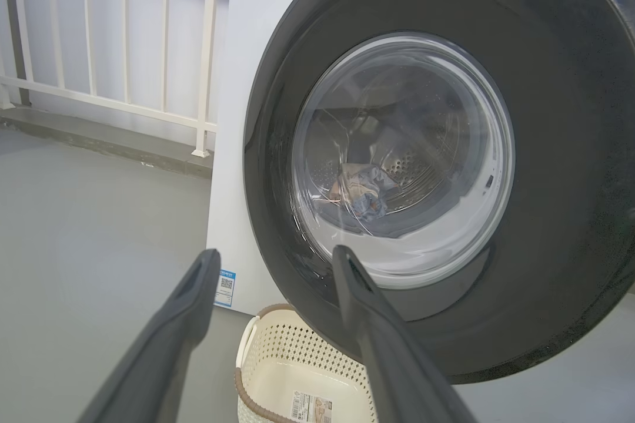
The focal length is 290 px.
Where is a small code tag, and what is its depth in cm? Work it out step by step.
Location: (310, 406)
Edges: (292, 406), (332, 409)
Span in pixels = sqrt((332 - 292)^2 + (409 - 406)^2) = 40 px
True span: about 7.4 cm
Depth = focal length * true span / span in pixels = 290 * 7.4 / 40 = 53.6 cm
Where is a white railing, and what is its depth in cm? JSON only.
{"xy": [1, 80], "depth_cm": 115.0}
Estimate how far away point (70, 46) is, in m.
1.13
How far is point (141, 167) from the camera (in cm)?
125.7
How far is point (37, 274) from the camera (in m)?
0.65
